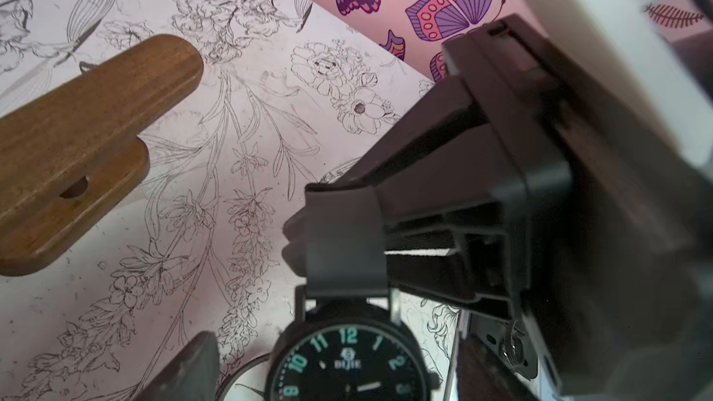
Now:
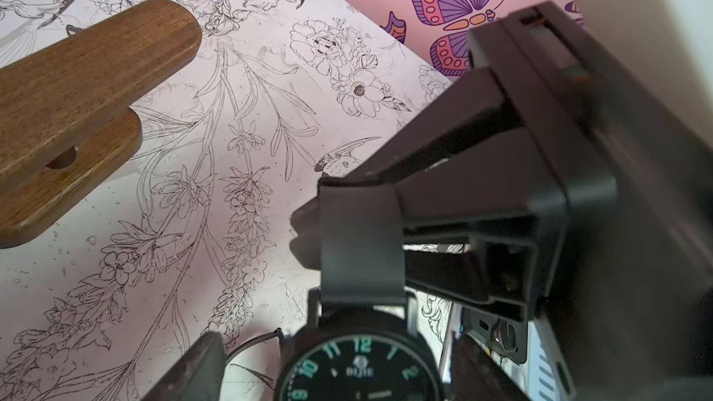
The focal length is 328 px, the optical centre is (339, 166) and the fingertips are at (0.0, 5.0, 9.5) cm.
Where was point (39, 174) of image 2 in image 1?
[53, 204]
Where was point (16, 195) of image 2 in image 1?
[32, 225]
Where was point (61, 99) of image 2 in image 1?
[72, 134]
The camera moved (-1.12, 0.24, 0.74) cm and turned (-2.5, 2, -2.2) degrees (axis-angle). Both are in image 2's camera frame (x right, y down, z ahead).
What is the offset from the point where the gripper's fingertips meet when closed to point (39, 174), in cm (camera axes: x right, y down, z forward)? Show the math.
Same point in image 1: (53, 204)
Lens distortion: small
With the camera's turn undone = (53, 204) rotated by (2.5, -2, 2.2) degrees = (32, 179)
Disparity in x = 32 − 39 = -7 px, too small to triangulate
Estimated depth ≈ 22.6 cm
Right of the camera = (x − centre x) × depth / focal length = (39 − 339) × 22.6 / 328 = -20.7 cm
Down from the camera = (y − centre y) × depth / focal length = (174 − 166) × 22.6 / 328 = 0.6 cm
Offset = (right, down, depth) − fingertips = (-20.7, 0.6, 22.6) − (0.0, 5.0, 9.5) = (-20.7, -4.4, 13.1) cm
Would closing now pinch that exact spot? no
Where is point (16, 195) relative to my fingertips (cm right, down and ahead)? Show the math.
Same point in image 1: (32, 225)
Lens distortion: small
With the camera's turn undone = (32, 225) rotated by (2.5, -2, 2.2) degrees = (10, 200)
Disparity in x = 10 − 16 = -6 px, too small to triangulate
Estimated depth ≈ 21.5 cm
Right of the camera = (x − centre x) × depth / focal length = (16 − 339) × 21.5 / 328 = -21.2 cm
Down from the camera = (y − centre y) × depth / focal length = (195 − 166) × 21.5 / 328 = 1.9 cm
Offset = (right, down, depth) − fingertips = (-21.2, 1.9, 21.5) − (0.0, 5.0, 9.5) = (-21.2, -3.1, 12.0) cm
Would closing now pinch that exact spot? no
